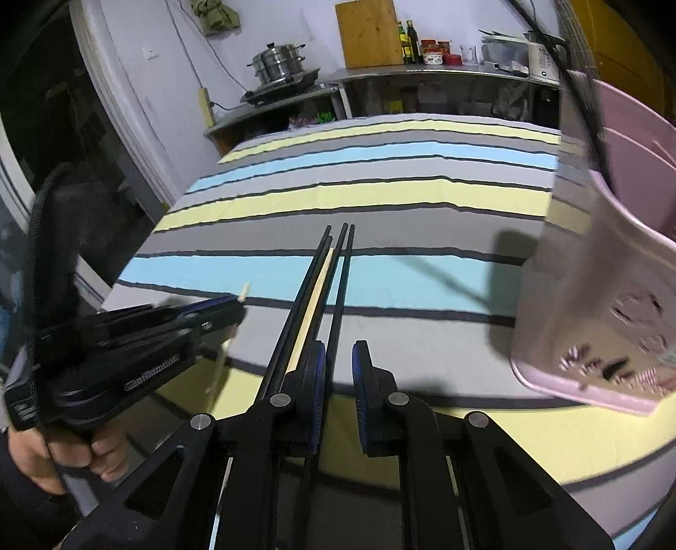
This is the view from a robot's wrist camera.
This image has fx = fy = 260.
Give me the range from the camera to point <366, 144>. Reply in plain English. From the lens, point <366, 144> is about 32.7cm away.
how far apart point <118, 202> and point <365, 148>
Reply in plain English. The distance of point <118, 202> from point <365, 148> is about 340.1cm.
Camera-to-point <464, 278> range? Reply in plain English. The depth of point <464, 278> is 15.9cm.
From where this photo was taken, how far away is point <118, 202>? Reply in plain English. The distance from the camera to point <118, 202> is 223.1cm.
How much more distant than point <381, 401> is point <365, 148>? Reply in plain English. In this image, point <365, 148> is behind point <381, 401> by roughly 24.0cm.
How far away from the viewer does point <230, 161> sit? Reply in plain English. Seen from the camera, point <230, 161> lies at a depth of 45.1cm.
